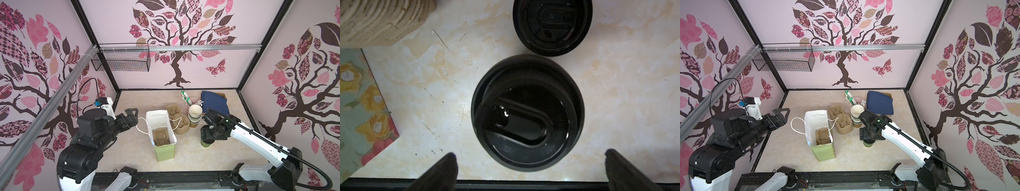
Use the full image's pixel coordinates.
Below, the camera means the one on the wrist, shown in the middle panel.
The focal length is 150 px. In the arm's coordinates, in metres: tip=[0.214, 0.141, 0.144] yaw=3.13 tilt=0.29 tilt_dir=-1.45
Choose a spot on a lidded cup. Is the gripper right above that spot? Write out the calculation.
Lidded cup: at (527, 112)
Spot straight below the gripper: (533, 145)
Offset right in the image ≈ -0.003 m
Offset up in the image ≈ 0.024 m
Image right, in the arm's axes = (cos(yaw), sin(yaw)) = (cos(3.13), sin(3.13)) = (-1.000, 0.012)
Image up, in the arm's axes = (-sin(yaw), cos(yaw)) = (-0.012, -1.000)
Move = offset right × image right + offset up × image up = -0.003 × (-1.000, 0.012) + 0.024 × (-0.012, -1.000) = (0.003, -0.024) m
Target = tip + move = (0.214, 0.141) + (0.003, -0.024) = (0.217, 0.117) m
Length of the move = √(0.003² + (-0.024)²) = 0.024 m
Lined up (within 0.02 m)? 0.024 ≥ 0.02, so no
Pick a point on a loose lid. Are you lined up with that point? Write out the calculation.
Loose lid: at (552, 12)
Spot straight below the gripper: (533, 145)
Offset right in the image ≈ 0.020 m
Offset up in the image ≈ 0.103 m
Image right, in the arm's axes = (cos(yaw), sin(yaw)) = (cos(3.13), sin(3.13)) = (-1.000, 0.012)
Image up, in the arm's axes = (-sin(yaw), cos(yaw)) = (-0.012, -1.000)
Move = offset right × image right + offset up × image up = 0.020 × (-1.000, 0.012) + 0.103 × (-0.012, -1.000) = (-0.021, -0.103) m
Target = tip + move = (0.214, 0.141) + (-0.021, -0.103) = (0.193, 0.038) m
Length of the move = √((-0.021)² + (-0.103)²) = 0.105 m
Lined up (within 0.02 m)? 0.105 ≥ 0.02, so no
